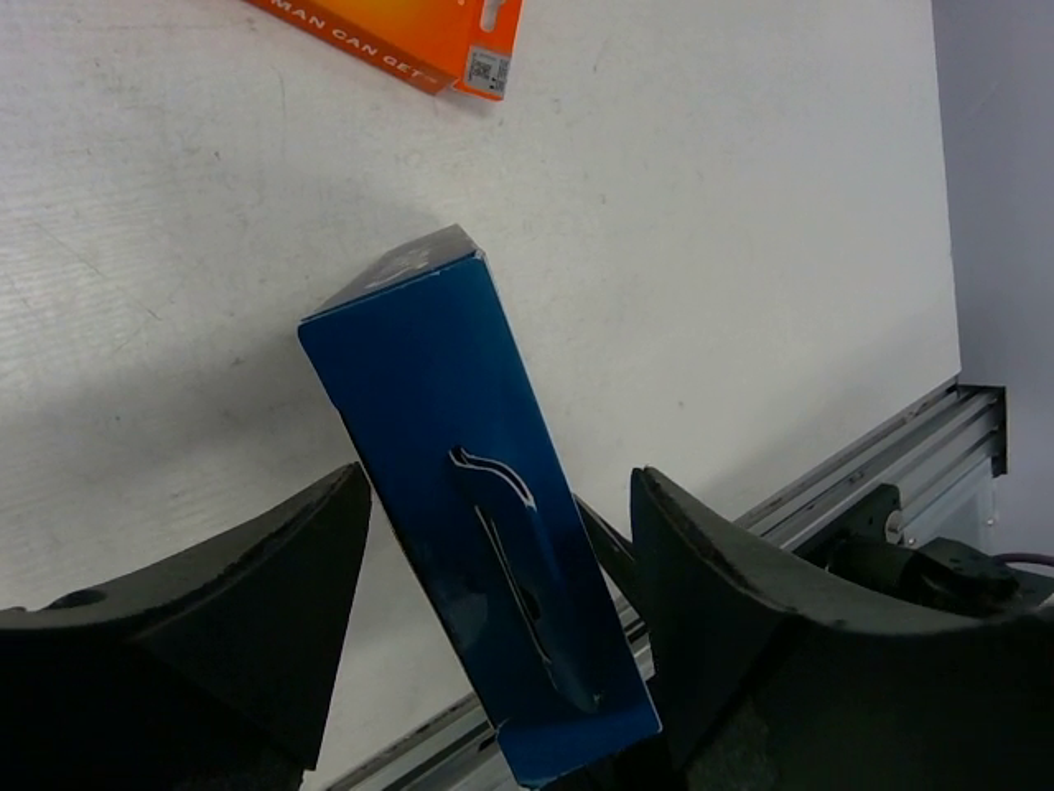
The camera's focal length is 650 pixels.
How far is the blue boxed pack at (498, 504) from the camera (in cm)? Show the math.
Physical span ≈ 3.5 cm
Edges: (404, 551), (562, 473)
Span in pixels = √((562 - 404)² + (551 - 473)²) = 176 px
Distance from the camera = focal length · physical span / span in pixels = 650 · 3.5 / 176 = 12.9 cm
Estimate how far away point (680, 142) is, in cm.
38.3
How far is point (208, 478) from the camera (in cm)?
25.2
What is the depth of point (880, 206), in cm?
51.2
